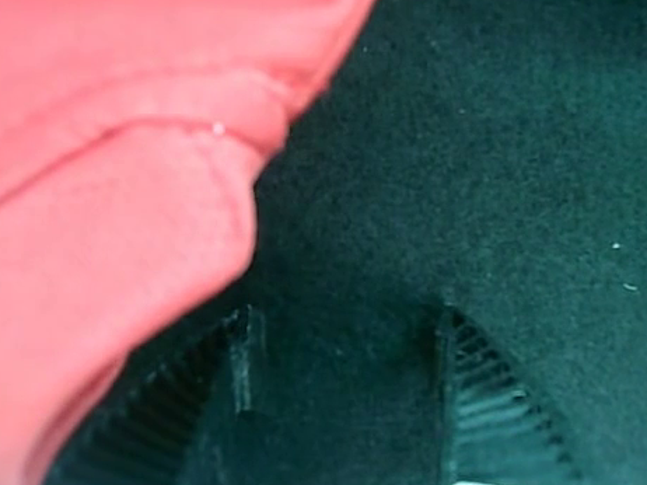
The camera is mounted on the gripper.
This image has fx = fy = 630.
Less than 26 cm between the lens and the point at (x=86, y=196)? yes
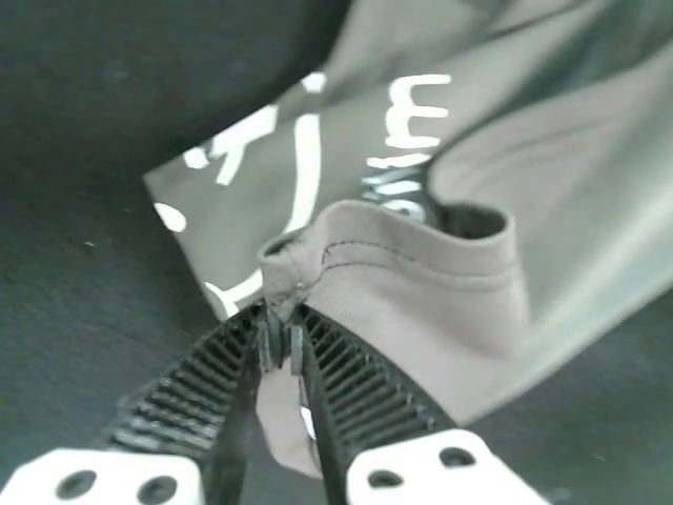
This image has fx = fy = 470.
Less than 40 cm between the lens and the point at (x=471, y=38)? yes
